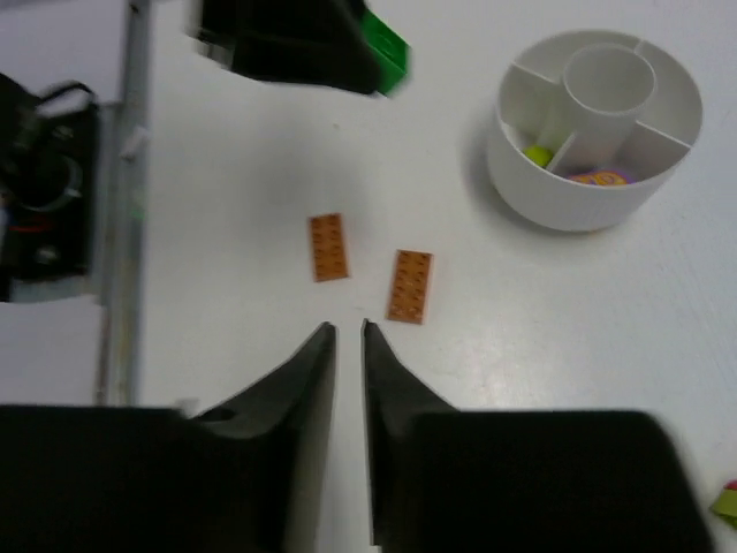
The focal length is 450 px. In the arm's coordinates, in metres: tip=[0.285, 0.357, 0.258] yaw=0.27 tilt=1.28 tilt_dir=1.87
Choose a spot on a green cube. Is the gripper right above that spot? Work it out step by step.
Green cube: pixel (387, 45)
Spot straight below the gripper: (386, 415)
Error right in the image ≈ 0.012 m
Error up in the image ≈ 0.190 m
Image right, in the arm's axes = (cos(yaw), sin(yaw)) = (cos(0.27), sin(0.27)) = (0.964, 0.267)
Image up, in the arm's axes = (-sin(yaw), cos(yaw)) = (-0.267, 0.964)
Move = error right × image right + error up × image up = 0.012 × (0.964, 0.267) + 0.190 × (-0.267, 0.964) = (-0.039, 0.186) m
Target = tip + move = (0.285, 0.357) + (-0.039, 0.186) = (0.246, 0.543) m
Distance to move = √((-0.039)² + 0.186²) = 0.190 m
Lined up (within 0.02 m)? 0.190 ≥ 0.02, so no
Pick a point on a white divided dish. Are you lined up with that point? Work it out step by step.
White divided dish: pixel (602, 98)
Spot straight below the gripper: (386, 415)
Error right in the image ≈ 0.182 m
Error up in the image ≈ 0.236 m
Image right, in the arm's axes = (cos(yaw), sin(yaw)) = (cos(0.27), sin(0.27)) = (0.964, 0.267)
Image up, in the arm's axes = (-sin(yaw), cos(yaw)) = (-0.267, 0.964)
Move = error right × image right + error up × image up = 0.182 × (0.964, 0.267) + 0.236 × (-0.267, 0.964) = (0.112, 0.276) m
Target = tip + move = (0.285, 0.357) + (0.112, 0.276) = (0.397, 0.633) m
Distance to move = √(0.112² + 0.276²) = 0.298 m
Lined up (within 0.02 m)? 0.298 ≥ 0.02, so no
